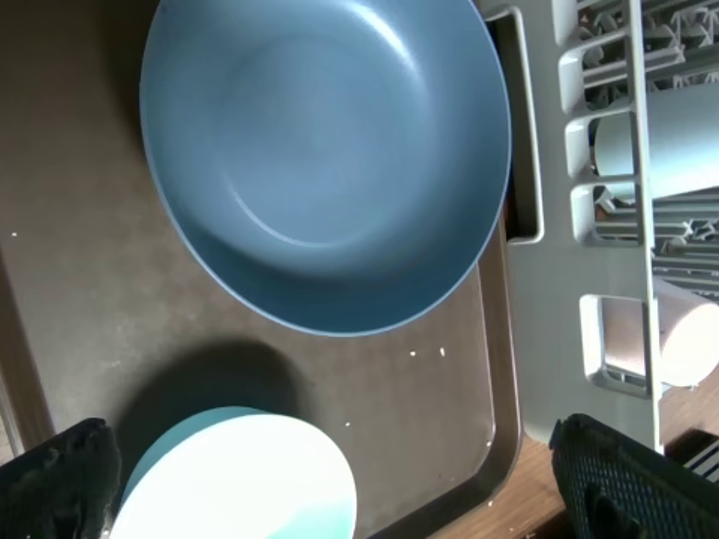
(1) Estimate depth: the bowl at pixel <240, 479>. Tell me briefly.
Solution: 0.246 meters, roughly.
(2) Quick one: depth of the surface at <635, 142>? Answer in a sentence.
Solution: Its depth is about 0.271 meters.
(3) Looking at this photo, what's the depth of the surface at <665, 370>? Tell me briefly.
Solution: Maybe 0.308 meters.
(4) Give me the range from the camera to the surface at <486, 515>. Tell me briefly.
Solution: Depth: 0.379 meters.
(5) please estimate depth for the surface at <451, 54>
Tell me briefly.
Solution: Approximately 0.279 meters.
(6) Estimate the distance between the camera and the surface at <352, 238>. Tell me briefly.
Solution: Roughly 0.289 meters from the viewpoint.
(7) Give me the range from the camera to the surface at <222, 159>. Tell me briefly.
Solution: Looks like 0.245 meters.
